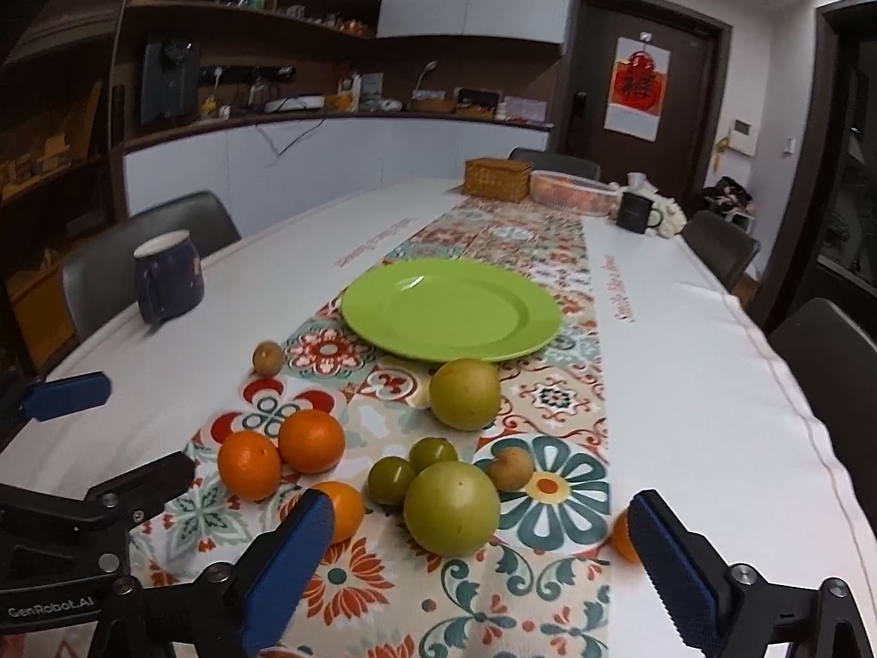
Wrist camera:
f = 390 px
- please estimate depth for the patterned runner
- approximately 180 mm
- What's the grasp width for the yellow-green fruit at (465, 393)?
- approximately 47 mm
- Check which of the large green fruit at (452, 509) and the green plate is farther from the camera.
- the green plate
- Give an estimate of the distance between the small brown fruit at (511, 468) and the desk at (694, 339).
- approximately 349 mm
